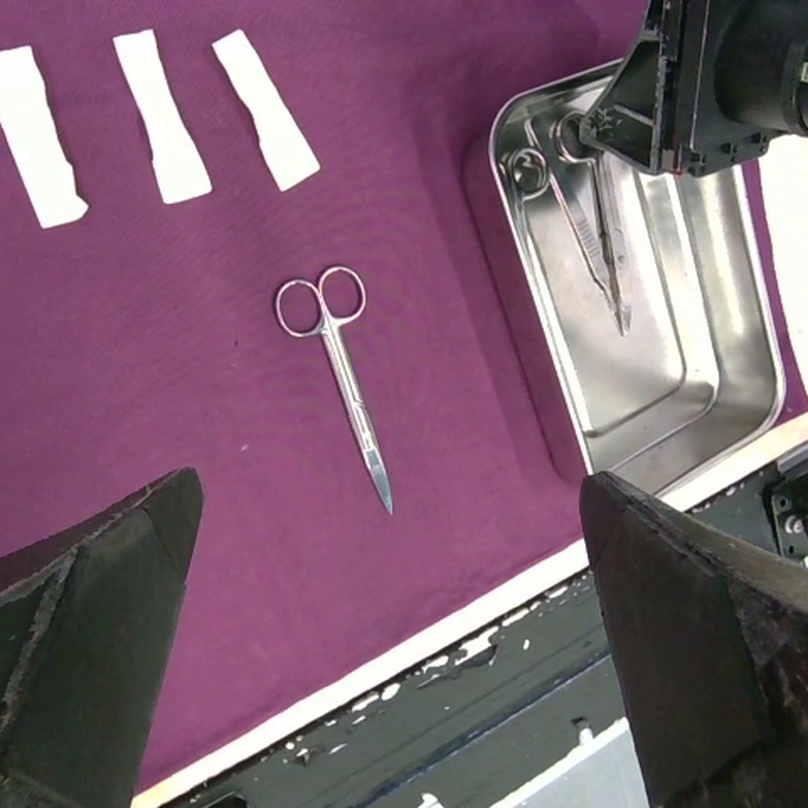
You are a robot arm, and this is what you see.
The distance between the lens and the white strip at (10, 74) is 27.5 centimetres.
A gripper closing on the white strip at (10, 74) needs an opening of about 2.1 centimetres.
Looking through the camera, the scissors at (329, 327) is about 34.4 centimetres away.
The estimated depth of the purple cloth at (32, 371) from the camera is 29.5 centimetres.
